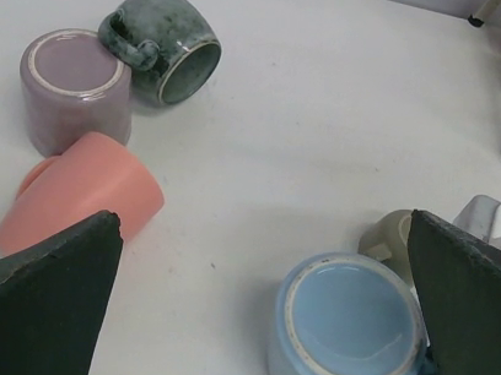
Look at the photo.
How far does the TCP still need to travel forward to reach the level of the mauve cup at (x=75, y=85) in millimetres? -> approx. 191 millimetres
How far does the TCP still need to travel forward to reach the level of the light blue cup at (x=348, y=333) in millimetres? -> approx. 30 millimetres
Checking alignment with the light blue cup at (x=348, y=333): does the arm go left or right? -> right
Which way should I jog the tool to line it up with the mauve cup at (x=75, y=85), left or right? -> left
